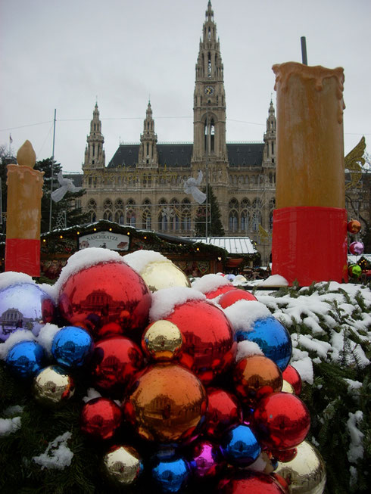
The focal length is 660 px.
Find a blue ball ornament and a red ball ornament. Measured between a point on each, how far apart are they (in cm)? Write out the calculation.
Blue ball ornament: pixel (270, 340), depth ≈ 161.4 cm
Red ball ornament: pixel (106, 299), depth ≈ 151.9 cm
Gap in the image plane ≈ 40.4 cm
Depth gap = 161.4 - 151.9 = 9.5 cm
Total distance = √(gap in the image plane² + depth gap²) = √(40.4² + 9.5²) = 41.5 cm
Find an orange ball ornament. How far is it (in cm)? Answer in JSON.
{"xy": [166, 404], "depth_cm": 141.6}
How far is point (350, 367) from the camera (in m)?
1.946
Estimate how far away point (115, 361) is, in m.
1.472
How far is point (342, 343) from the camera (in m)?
1.990
